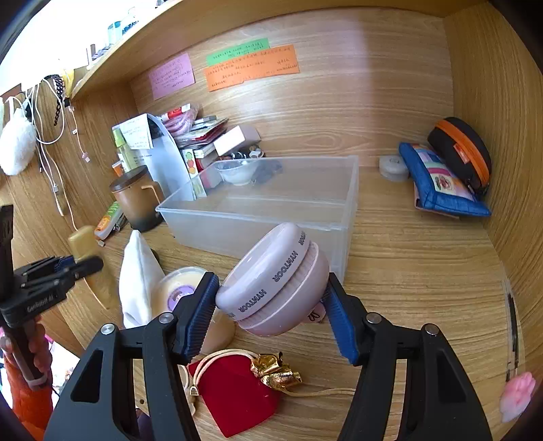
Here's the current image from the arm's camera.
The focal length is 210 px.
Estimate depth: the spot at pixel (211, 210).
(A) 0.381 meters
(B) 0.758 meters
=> (A) 0.381 meters
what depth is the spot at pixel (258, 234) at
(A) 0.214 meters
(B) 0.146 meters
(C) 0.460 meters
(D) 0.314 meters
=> (A) 0.214 meters
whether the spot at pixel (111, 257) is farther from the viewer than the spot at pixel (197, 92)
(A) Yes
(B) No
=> (B) No
